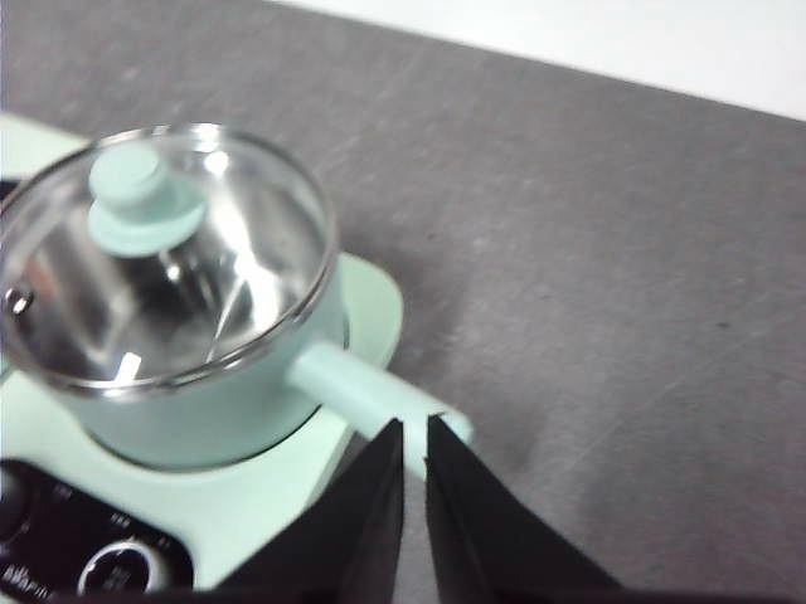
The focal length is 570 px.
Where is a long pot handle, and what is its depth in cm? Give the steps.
Location: (359, 390)
Edge pixels: (359, 432), (398, 377)
Span in the image = sqrt((398 - 359)**2 + (432 - 377)**2) = 67 px
Actual span ~ 2.9 cm
Depth = focal length * actual span / span in the image = 570 * 2.9 / 67 = 24.7 cm
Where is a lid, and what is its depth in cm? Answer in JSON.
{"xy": [185, 288], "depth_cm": 31.2}
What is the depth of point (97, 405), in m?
0.23
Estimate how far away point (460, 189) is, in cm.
49.6
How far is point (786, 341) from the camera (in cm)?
40.8
